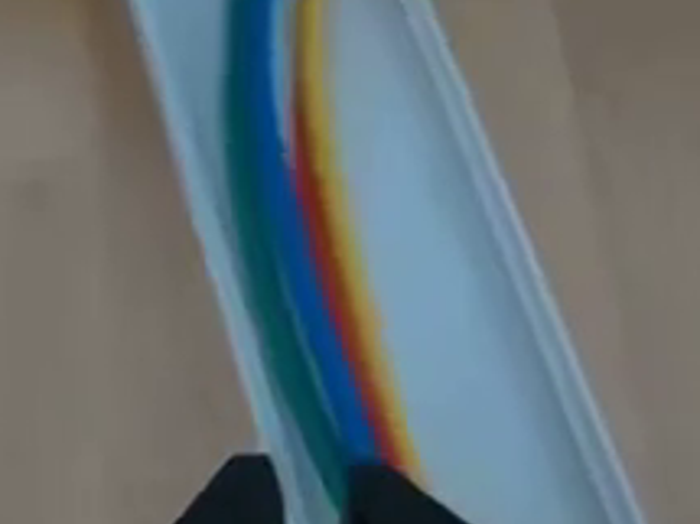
Q1. Guess how far the spot at (265,229) is from the lens. In centimeters, please.
A1. 18.8 cm

Q2. Depth estimate for the spot at (408,437), please. In centimeters, please.
A2. 17.8 cm

Q3. What's the distance between the spot at (180,336) and the spot at (177,239), in centimeters?
A3. 1.9 cm

Q4. How far into the scene is the spot at (177,239), counting from the camera, in centimeters?
A4. 19.2 cm

Q5. Say the depth of the spot at (167,216). In centimeters, please.
A5. 19.4 cm

Q6. Quick one: depth of the spot at (340,327), in centimeters?
A6. 18.2 cm

